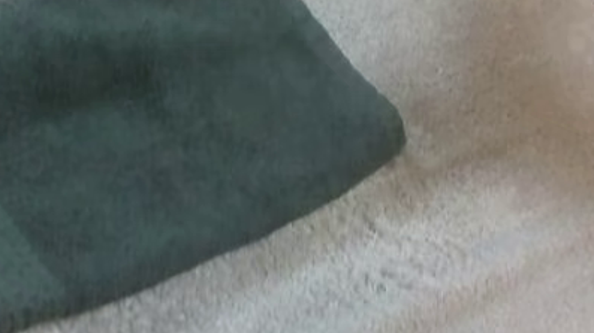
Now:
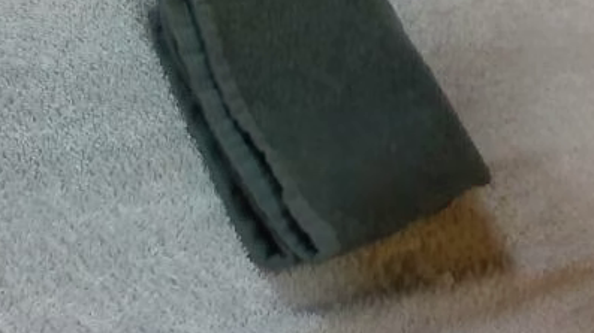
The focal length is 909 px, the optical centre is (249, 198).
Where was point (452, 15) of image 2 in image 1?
[396, 17]
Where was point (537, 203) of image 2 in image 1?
[508, 190]
